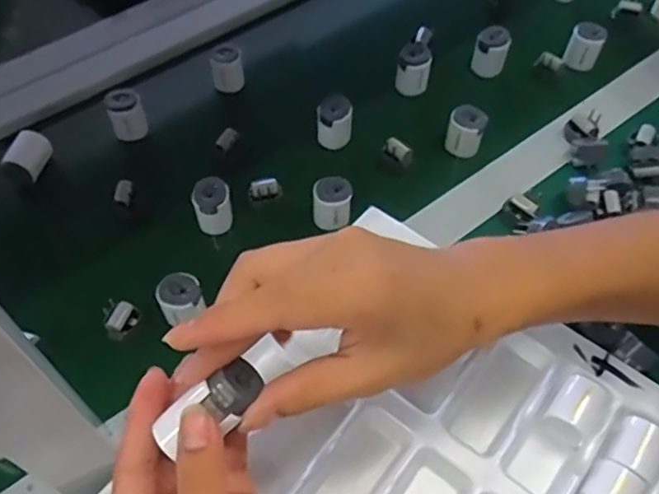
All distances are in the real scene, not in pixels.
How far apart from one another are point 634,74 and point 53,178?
0.547 metres

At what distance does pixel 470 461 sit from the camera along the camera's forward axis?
0.402 metres

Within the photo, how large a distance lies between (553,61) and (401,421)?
0.396 metres

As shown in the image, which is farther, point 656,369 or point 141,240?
point 141,240

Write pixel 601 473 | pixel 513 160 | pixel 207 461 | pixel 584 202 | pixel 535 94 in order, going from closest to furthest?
pixel 207 461 → pixel 601 473 → pixel 584 202 → pixel 513 160 → pixel 535 94

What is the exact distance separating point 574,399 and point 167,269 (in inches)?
13.29

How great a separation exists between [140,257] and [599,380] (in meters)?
0.380

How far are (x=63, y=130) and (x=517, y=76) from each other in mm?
440

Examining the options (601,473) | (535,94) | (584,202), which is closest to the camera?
(601,473)

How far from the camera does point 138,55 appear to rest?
750mm

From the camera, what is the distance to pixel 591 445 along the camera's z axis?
40.6 centimetres

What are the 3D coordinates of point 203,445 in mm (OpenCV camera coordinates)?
(-56, 88, 280)

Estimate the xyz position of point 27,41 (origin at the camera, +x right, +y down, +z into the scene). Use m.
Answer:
(-0.443, -0.302, 0.924)

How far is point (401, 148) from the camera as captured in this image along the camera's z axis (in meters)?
0.548

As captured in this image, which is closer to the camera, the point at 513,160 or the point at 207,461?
the point at 207,461

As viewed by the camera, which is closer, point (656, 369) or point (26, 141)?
point (656, 369)

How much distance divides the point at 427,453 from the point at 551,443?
9.2cm

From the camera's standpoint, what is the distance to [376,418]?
1.382 feet

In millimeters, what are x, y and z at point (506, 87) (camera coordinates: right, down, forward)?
(182, -165, 657)

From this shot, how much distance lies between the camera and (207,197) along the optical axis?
0.498m

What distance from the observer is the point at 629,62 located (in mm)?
695

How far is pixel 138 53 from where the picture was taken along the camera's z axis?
0.751 m

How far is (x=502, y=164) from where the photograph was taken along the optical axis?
1.853 feet
